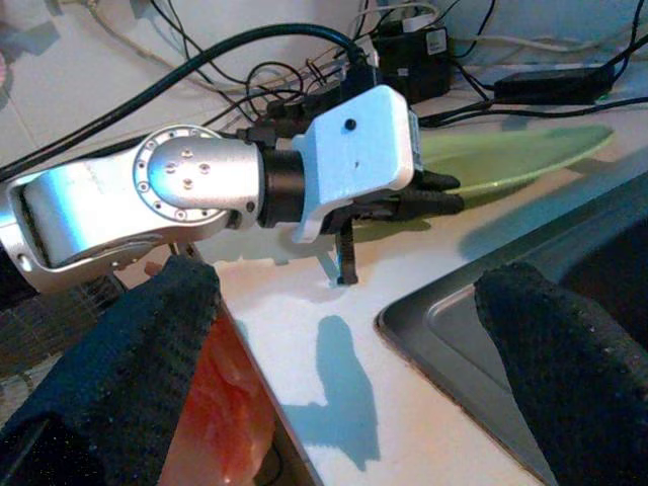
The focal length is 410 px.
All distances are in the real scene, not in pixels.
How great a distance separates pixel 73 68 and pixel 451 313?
2.337 feet

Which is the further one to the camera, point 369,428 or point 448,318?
point 448,318

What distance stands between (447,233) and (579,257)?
84mm

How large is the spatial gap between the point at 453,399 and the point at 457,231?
5.66 inches

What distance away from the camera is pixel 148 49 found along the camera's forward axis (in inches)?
26.86

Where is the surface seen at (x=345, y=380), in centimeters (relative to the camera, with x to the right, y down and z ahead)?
(1.3, 7.1, 20.8)

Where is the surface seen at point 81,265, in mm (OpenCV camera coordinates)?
(-117, 11, 198)

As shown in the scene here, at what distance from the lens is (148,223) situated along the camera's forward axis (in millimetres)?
203

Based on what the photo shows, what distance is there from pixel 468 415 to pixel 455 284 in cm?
8.7

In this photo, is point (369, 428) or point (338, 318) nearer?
point (369, 428)

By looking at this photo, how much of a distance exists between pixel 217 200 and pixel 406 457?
0.492 feet

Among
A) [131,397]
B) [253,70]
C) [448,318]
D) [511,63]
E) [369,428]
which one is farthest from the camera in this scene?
[253,70]

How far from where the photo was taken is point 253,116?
2.594 feet

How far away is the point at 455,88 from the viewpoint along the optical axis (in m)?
0.69

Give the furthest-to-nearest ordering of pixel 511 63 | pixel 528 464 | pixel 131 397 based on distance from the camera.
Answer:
pixel 511 63 > pixel 528 464 > pixel 131 397

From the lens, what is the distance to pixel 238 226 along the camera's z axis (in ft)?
0.78

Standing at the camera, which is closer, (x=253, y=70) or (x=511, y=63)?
(x=511, y=63)

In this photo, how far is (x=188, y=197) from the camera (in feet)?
0.69

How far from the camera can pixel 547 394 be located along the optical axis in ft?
0.24

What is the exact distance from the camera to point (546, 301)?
7.6 cm

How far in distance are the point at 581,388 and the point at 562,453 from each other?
0.047 feet

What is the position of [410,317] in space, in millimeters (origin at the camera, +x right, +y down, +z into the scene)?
(51, 42, 229)

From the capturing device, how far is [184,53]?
27.77 inches
